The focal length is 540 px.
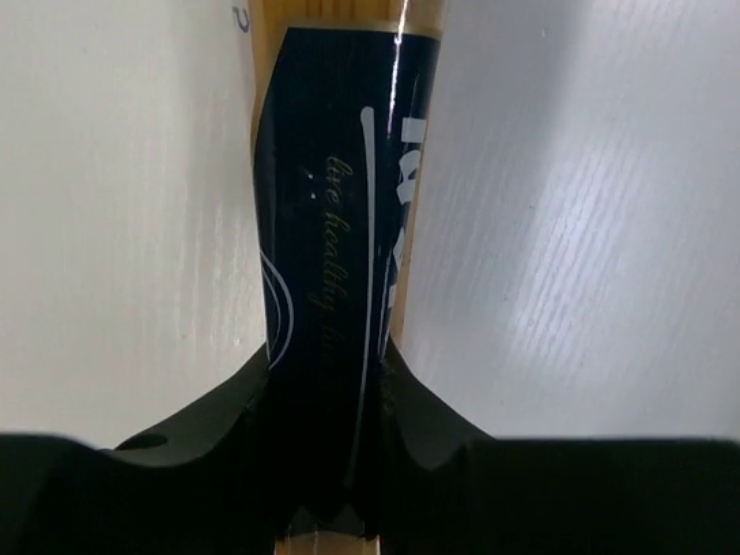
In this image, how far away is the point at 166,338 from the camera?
0.173 meters

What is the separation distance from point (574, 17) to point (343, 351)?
0.354 feet

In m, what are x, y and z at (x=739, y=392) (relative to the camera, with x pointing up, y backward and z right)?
(-0.038, -0.178, 0.121)

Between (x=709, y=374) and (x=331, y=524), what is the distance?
136 mm

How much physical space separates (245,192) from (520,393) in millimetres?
110

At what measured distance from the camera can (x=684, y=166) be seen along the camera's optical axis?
0.502 feet

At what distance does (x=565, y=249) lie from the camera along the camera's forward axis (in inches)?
6.36

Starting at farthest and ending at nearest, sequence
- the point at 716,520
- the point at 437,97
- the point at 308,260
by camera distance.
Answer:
the point at 437,97 > the point at 308,260 > the point at 716,520

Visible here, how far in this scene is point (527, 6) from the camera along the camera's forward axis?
139 millimetres

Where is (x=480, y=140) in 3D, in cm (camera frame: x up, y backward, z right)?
(3.8, -15.1, 3.1)

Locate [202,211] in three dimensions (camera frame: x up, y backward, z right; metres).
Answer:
(0.020, -0.159, -0.051)

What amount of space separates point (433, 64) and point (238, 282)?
9.5cm

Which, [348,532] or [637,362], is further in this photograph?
[637,362]

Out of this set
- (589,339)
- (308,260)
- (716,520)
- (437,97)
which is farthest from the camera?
(589,339)

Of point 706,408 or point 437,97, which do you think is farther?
point 706,408

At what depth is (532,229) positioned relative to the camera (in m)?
0.160

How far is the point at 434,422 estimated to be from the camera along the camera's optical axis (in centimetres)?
8.4

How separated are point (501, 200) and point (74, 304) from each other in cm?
13.8

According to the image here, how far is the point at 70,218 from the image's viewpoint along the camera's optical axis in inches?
6.30

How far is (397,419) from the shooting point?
0.085 m

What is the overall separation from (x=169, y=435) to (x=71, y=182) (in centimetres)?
11.3

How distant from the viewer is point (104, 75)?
146 mm
